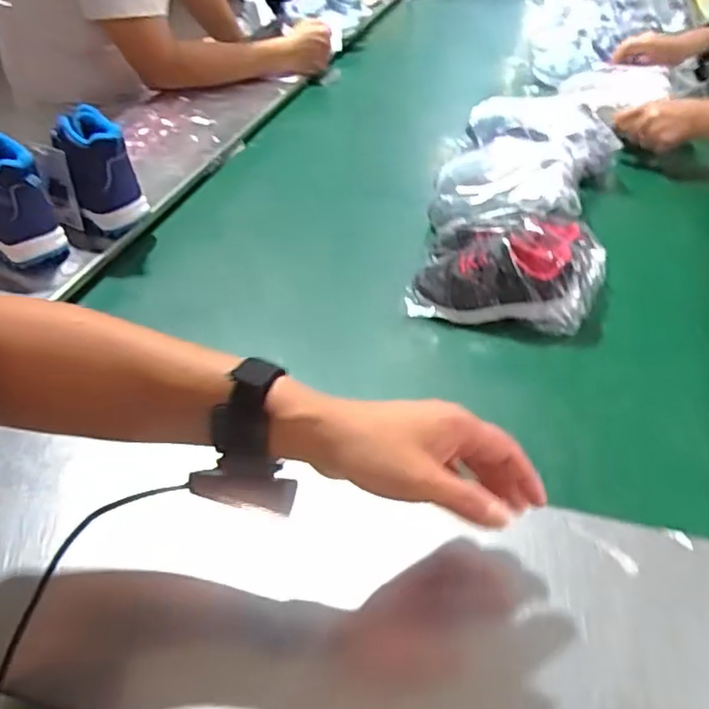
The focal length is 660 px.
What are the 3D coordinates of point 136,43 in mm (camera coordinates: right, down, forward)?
(-404, -576, 1216)

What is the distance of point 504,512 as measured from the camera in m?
0.396

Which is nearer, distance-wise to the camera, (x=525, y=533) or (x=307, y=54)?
(x=525, y=533)

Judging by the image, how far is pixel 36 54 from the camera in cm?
124.7

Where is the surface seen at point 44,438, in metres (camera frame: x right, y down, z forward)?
(-0.276, 0.075, 0.585)

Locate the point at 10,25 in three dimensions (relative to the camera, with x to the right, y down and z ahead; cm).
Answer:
(-65.1, -62.3, 124.4)

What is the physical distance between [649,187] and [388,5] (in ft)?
3.794

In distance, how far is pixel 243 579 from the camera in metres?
0.485

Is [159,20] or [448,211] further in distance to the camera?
[159,20]

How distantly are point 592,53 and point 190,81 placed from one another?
2.635 ft

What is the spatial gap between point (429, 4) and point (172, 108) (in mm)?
1191

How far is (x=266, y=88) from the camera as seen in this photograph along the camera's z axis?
128.9 cm

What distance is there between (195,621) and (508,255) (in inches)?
18.59

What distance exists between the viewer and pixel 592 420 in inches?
25.42

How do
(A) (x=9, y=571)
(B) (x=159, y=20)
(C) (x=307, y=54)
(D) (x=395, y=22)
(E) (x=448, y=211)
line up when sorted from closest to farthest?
1. (A) (x=9, y=571)
2. (E) (x=448, y=211)
3. (B) (x=159, y=20)
4. (C) (x=307, y=54)
5. (D) (x=395, y=22)

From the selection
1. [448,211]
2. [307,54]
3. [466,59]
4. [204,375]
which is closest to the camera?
[204,375]

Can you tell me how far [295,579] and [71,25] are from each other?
3.736ft

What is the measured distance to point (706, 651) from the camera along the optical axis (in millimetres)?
436

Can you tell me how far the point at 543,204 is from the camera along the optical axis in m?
0.815

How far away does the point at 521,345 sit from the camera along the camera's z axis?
715 millimetres

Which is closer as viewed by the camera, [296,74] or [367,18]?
[296,74]

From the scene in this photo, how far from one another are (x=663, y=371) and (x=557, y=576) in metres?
0.299

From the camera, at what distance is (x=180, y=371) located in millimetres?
399
